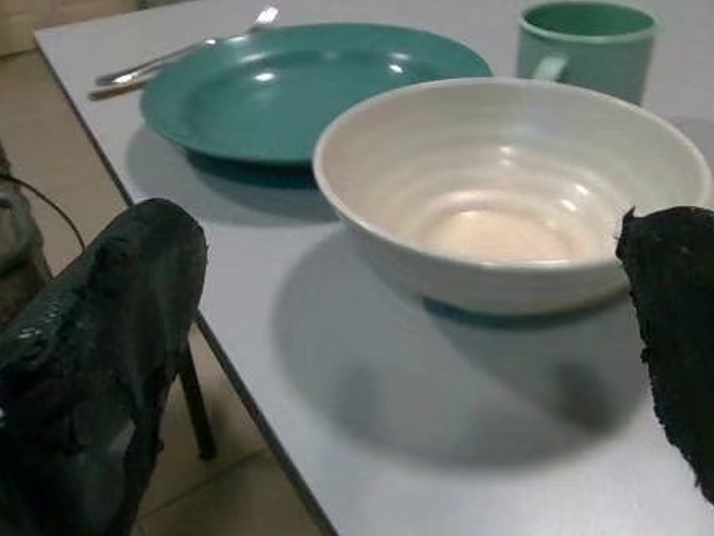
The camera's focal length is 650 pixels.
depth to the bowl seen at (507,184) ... 31.7 cm
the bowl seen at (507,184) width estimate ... 14.7 cm
